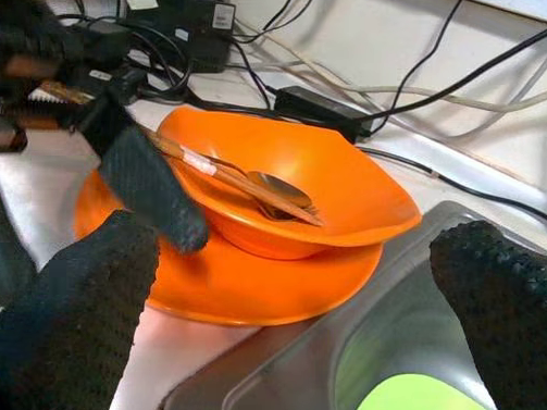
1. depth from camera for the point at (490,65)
Maybe 42.9 centimetres.
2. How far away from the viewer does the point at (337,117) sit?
57.6 centimetres from the camera.
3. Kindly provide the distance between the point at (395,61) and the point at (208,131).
I'd say 32.4 centimetres.
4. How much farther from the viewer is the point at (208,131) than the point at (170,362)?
The point at (208,131) is farther by 13.5 centimetres.
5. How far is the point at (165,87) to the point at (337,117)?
It's about 23.1 centimetres.
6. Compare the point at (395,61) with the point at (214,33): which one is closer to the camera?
It's the point at (395,61).
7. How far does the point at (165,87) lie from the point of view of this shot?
57.2 centimetres or so.
